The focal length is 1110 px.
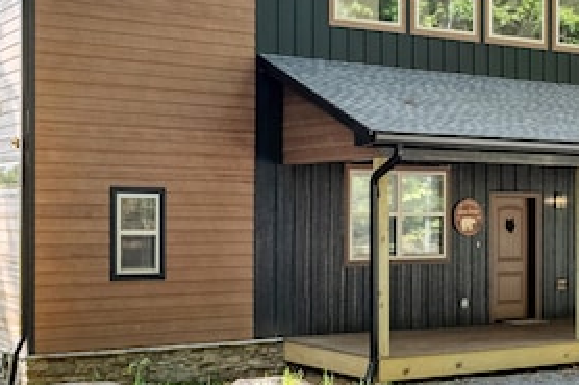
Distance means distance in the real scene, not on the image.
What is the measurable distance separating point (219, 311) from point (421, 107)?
323 cm

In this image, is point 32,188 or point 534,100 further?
point 534,100

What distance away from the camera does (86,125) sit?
11699mm

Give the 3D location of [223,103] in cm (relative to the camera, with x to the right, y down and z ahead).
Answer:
(-75, -103, 1264)

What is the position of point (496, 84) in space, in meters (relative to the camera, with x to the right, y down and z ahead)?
(2.75, -1.44, 14.60)

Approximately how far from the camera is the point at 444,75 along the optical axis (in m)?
14.3

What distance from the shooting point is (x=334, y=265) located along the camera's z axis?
1353cm

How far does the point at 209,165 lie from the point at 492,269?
15.4 feet

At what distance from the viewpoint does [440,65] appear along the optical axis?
1443 centimetres

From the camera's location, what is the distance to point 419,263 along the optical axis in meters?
14.3

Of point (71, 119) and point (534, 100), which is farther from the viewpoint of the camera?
point (534, 100)

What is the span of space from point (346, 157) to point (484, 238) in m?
3.98

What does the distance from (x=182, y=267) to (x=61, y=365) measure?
1682mm

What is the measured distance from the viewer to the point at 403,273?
46.6ft

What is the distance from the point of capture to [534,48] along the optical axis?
50.4 ft

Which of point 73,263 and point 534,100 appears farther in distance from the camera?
point 534,100

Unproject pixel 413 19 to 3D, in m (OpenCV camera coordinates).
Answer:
(1.60, -2.23, 14.14)

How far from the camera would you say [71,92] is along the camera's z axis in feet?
38.1

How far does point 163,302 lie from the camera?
12.2 m

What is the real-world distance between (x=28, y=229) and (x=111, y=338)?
147 cm

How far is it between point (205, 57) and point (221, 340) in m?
3.20
